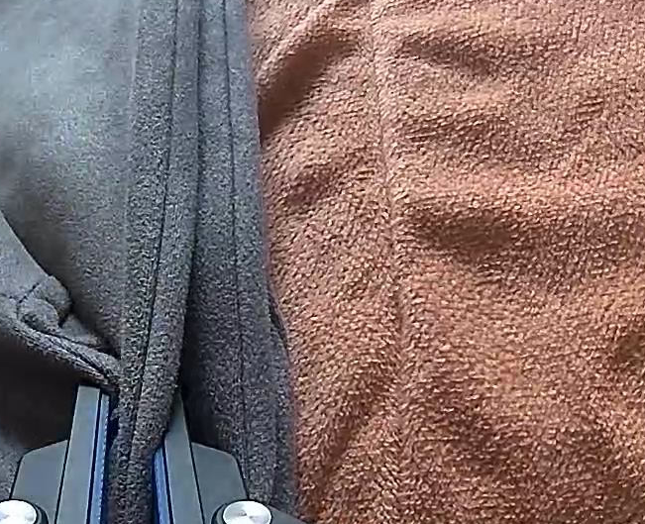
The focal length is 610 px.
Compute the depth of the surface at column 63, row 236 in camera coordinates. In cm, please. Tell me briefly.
Maybe 13.8 centimeters.
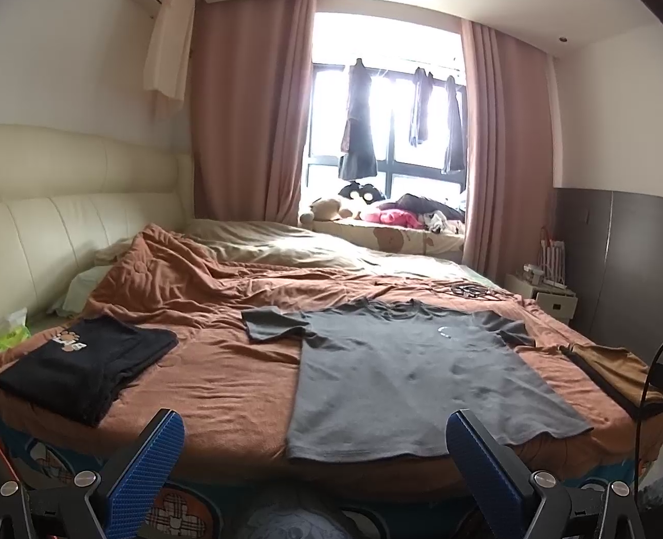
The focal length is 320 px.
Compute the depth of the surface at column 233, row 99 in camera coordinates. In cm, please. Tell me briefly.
Maybe 182.5 centimeters.
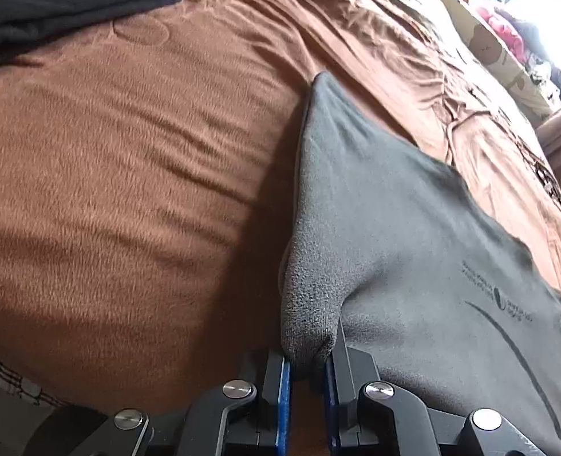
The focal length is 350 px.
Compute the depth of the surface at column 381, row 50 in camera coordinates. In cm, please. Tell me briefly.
Maybe 60.3 centimeters.
